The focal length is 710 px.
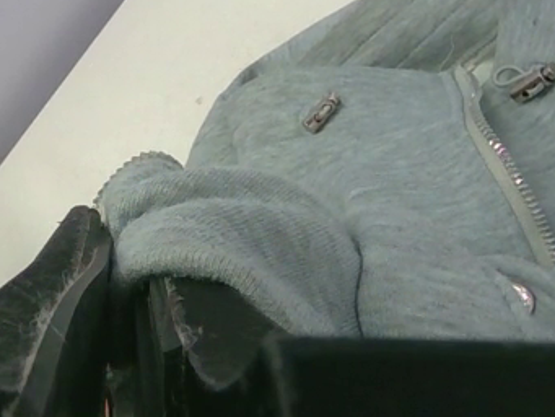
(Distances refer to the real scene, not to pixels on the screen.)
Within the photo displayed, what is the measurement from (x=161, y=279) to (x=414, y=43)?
1.051 feet

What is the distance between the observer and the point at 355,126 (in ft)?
1.199

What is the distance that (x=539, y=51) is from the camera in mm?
345

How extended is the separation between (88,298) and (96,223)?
3.2cm

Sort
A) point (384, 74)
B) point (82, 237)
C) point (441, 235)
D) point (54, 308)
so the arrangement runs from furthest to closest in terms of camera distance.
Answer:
point (384, 74)
point (441, 235)
point (82, 237)
point (54, 308)

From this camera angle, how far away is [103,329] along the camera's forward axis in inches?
4.23

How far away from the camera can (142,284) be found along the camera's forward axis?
0.360 feet

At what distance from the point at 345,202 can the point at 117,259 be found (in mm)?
228

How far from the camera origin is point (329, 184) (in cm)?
35.1

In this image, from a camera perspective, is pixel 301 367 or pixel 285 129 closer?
pixel 301 367

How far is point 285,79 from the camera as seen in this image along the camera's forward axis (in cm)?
40.3

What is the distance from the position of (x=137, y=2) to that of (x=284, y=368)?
718mm

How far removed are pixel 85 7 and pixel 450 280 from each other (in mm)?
594

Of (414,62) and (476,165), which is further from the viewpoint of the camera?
(414,62)

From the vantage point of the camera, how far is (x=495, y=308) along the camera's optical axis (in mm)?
249

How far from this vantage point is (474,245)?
0.301m

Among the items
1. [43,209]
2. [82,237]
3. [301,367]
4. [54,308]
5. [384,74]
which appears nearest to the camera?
[301,367]

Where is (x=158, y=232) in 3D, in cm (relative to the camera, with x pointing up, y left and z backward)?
(-0.4, 2.0, -11.9)

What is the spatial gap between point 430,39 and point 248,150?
0.371ft

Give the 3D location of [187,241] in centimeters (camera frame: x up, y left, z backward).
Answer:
(-0.5, 1.5, -11.5)

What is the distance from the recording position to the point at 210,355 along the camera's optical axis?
0.076 m

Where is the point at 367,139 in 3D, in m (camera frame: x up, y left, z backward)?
(0.034, -0.042, -0.357)

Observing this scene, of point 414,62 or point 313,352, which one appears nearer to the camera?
point 313,352
